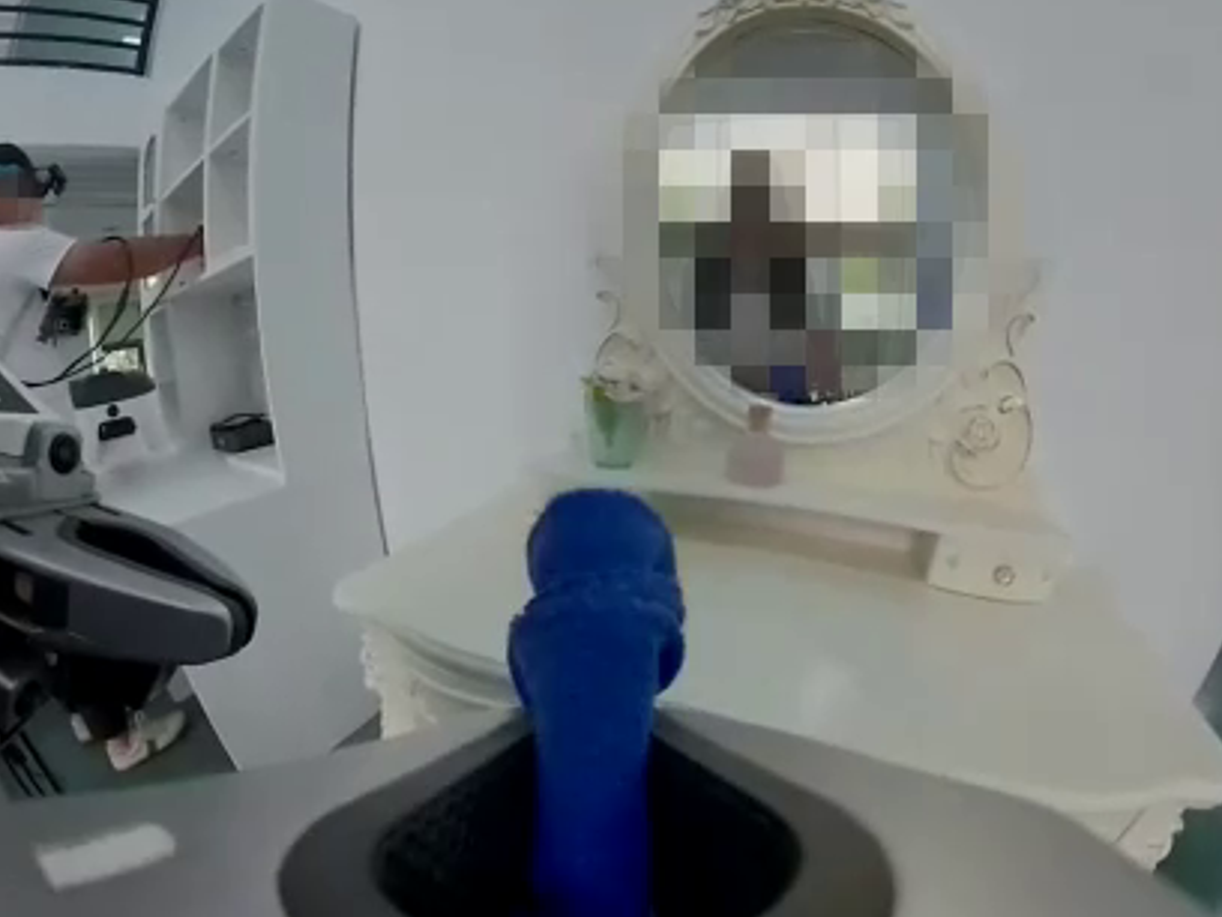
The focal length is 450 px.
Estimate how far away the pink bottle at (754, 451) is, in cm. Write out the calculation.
True size ~ 10.8 cm
Endpoints: (754, 406), (754, 486)
Size in the image = 486 - 406 = 80 px
Distance from the camera = focal length * true size / size in the image = 450 * 10.8 / 80 = 60.8 cm
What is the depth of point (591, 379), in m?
0.626
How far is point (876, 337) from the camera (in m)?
0.559
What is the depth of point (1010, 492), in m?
0.497
